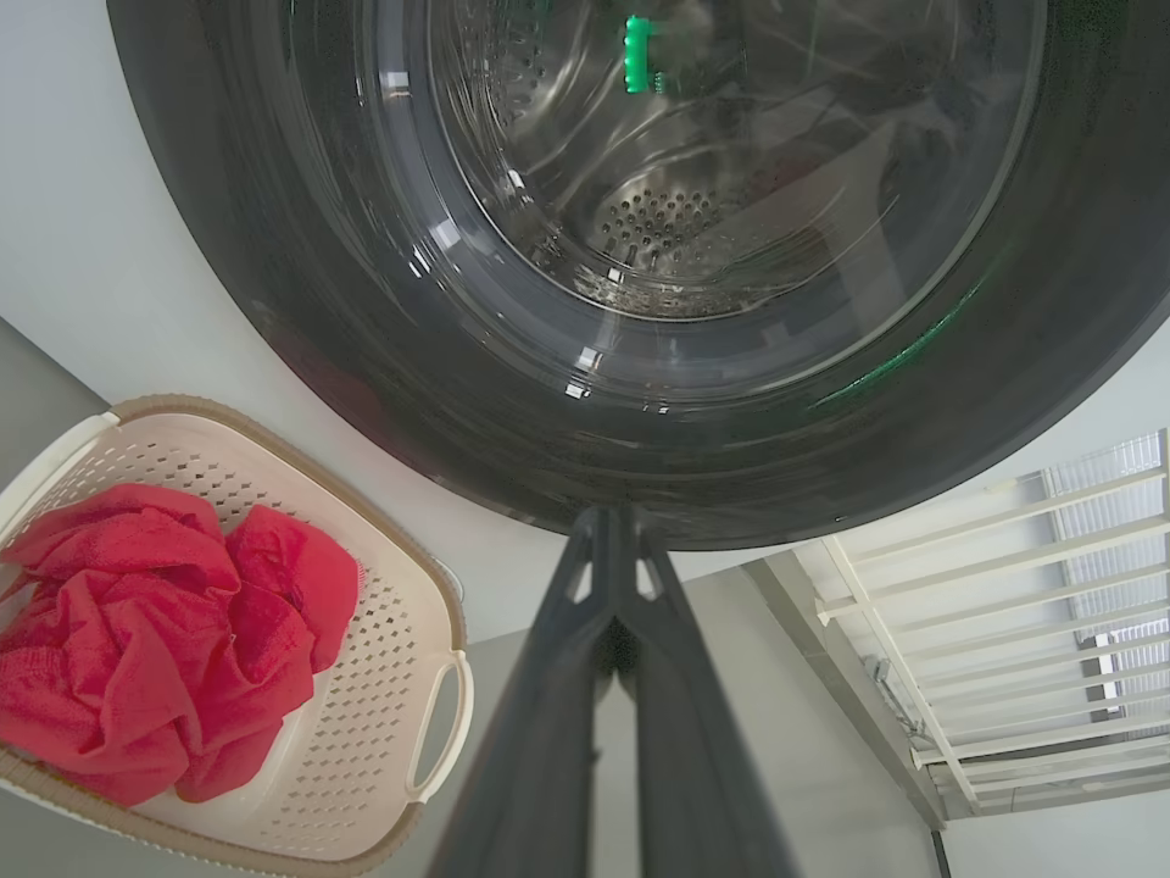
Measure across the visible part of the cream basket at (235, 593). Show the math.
Actual span ≈ 21.9 cm
Edge pixels: (116, 832), (303, 458)
Span in pixels = √((303 − 116)² + (832 − 458)²) = 418 px
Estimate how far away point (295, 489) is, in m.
0.407
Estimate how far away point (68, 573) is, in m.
0.307
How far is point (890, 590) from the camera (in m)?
1.670
